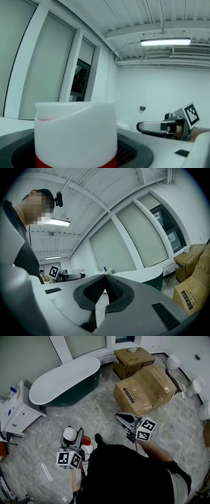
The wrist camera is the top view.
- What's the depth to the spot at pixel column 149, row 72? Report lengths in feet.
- ~10.5 feet
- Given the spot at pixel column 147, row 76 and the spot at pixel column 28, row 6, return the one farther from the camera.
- the spot at pixel column 147, row 76
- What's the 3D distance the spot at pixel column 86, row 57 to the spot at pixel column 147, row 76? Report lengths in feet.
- ~7.1 feet
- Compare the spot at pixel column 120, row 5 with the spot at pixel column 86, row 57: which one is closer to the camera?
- the spot at pixel column 120, row 5
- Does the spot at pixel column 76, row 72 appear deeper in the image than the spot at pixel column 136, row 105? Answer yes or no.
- no
